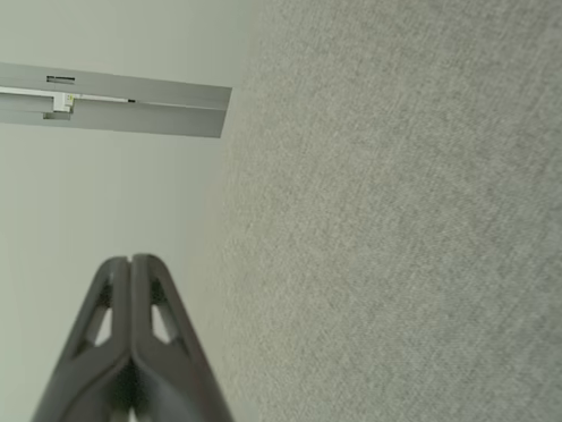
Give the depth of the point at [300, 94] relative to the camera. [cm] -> 29.8
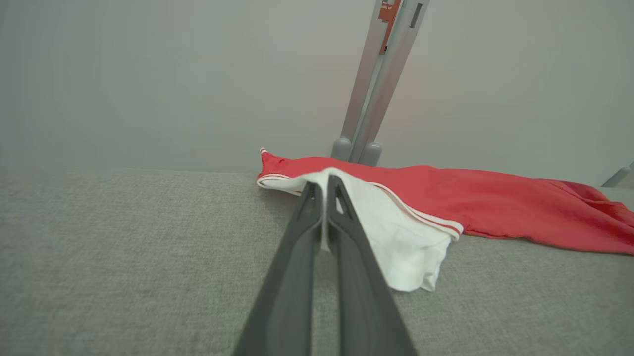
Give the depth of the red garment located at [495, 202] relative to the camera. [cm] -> 21.2
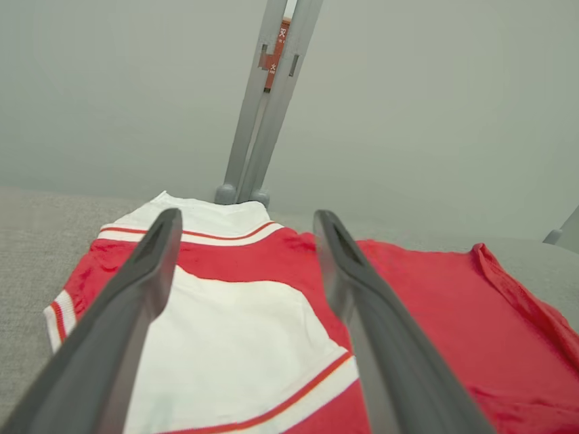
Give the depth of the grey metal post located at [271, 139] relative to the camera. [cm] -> 60.7
